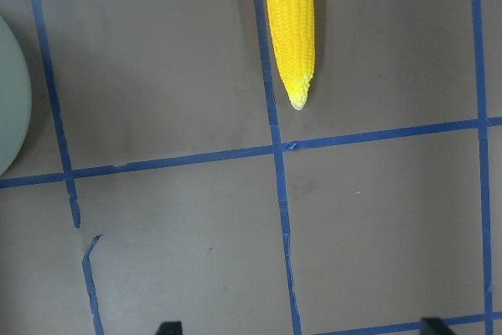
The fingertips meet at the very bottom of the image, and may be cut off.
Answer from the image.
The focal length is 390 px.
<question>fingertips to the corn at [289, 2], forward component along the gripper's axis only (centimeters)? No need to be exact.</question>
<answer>Around 25 centimeters forward.</answer>
